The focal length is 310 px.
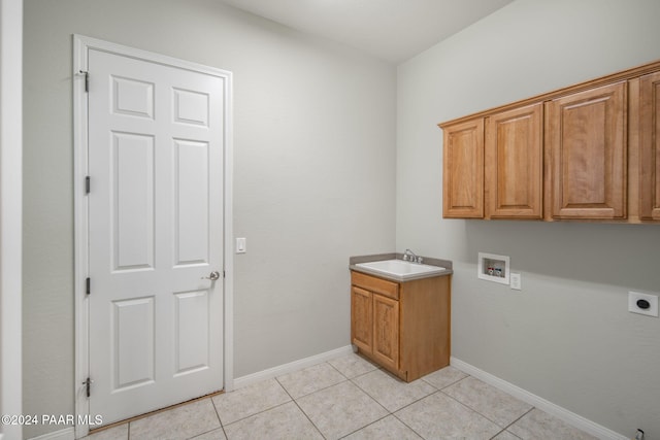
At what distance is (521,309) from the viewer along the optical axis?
233cm

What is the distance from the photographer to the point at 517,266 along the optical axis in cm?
236

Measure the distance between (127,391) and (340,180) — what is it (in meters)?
2.33

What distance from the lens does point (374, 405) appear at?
226 cm

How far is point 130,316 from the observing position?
6.84 ft

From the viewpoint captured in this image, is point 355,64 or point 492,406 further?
point 355,64

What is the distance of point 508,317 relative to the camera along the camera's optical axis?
7.92 feet

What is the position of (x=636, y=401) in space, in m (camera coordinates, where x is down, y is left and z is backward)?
(1.07, -1.80, -1.80)

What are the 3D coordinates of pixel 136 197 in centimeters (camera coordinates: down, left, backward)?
(-15, 132, -209)

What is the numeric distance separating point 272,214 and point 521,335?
2175 mm

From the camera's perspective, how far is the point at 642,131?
61.8 inches

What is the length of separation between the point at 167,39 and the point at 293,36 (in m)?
1.04

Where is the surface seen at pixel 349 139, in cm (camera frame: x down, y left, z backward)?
(-80, -19, -307)

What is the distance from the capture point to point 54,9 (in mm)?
1842

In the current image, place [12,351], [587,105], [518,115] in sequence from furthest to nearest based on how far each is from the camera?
[518,115] → [587,105] → [12,351]

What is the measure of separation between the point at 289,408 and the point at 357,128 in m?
2.53

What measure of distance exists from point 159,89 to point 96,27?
1.54 ft

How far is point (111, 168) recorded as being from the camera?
2012 mm

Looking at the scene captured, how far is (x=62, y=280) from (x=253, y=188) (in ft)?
4.47

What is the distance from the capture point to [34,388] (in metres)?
1.82

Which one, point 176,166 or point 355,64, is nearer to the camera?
point 176,166

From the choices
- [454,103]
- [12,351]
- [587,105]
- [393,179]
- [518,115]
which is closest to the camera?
[12,351]
